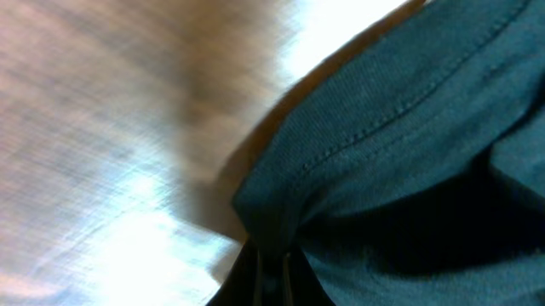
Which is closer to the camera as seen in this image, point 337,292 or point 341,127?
point 341,127

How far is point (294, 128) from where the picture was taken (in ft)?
0.274

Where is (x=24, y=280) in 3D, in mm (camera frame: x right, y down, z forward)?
(-86, 44, 95)

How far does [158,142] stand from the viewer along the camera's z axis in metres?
0.082

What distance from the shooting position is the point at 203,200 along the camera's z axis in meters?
0.090

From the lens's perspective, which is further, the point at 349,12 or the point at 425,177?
the point at 425,177

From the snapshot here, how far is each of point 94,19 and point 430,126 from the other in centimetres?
10.1

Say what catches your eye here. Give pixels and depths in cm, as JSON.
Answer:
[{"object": "stitched hem", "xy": [365, 133], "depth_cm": 8.6}]

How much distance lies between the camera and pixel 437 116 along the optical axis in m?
0.088

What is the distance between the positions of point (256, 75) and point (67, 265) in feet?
0.299

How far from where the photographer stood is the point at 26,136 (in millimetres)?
78

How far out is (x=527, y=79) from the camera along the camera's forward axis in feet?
0.286

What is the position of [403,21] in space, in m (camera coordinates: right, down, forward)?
(0.036, -0.037, 0.077)

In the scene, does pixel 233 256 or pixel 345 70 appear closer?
pixel 345 70

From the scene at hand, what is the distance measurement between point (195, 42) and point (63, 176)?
0.057 meters

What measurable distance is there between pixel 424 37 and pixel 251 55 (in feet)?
0.165

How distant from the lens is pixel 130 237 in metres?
0.093

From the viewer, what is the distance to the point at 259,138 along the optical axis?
0.277 feet
